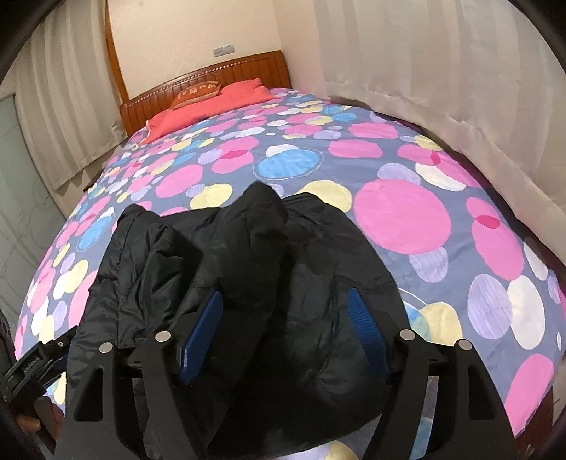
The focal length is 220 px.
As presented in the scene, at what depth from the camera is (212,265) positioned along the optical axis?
125mm

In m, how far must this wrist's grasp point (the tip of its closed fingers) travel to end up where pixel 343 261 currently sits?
0.099

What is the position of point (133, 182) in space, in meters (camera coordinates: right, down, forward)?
(-0.554, -0.203, 0.631)

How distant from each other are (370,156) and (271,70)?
151.2 cm

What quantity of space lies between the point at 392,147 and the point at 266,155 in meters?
0.315

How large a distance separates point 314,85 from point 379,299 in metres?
1.300

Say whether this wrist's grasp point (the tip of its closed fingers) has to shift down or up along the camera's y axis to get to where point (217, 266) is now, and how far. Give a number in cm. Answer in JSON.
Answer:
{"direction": "up", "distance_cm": 2.0}

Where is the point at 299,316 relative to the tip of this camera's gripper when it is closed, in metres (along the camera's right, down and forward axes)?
(0.010, 0.027, 0.037)

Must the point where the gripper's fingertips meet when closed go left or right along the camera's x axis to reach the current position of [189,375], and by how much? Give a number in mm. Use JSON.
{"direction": "left", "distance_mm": 34}

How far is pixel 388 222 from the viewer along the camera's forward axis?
0.945 ft

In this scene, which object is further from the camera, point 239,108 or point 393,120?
point 239,108

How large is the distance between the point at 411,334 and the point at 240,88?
1549 millimetres

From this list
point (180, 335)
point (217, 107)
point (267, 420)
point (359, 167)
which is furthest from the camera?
point (217, 107)

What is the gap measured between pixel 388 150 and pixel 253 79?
1487mm

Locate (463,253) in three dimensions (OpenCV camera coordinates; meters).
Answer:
(0.245, 0.022, 0.225)

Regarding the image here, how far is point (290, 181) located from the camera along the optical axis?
0.406 m

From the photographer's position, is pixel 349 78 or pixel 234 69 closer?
pixel 349 78

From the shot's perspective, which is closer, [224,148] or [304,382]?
[304,382]

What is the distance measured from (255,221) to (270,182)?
0.287 metres

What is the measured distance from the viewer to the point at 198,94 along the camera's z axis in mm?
1091

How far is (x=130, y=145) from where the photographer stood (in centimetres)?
117.8

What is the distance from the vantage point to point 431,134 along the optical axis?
0.463 meters

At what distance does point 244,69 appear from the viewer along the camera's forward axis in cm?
130.6

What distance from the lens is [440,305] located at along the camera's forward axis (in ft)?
0.636

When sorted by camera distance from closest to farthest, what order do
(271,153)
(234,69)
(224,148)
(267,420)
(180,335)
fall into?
(180,335)
(267,420)
(271,153)
(224,148)
(234,69)

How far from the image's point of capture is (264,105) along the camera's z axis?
1015 mm

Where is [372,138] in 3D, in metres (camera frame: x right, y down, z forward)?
(0.230, -0.264, 0.501)
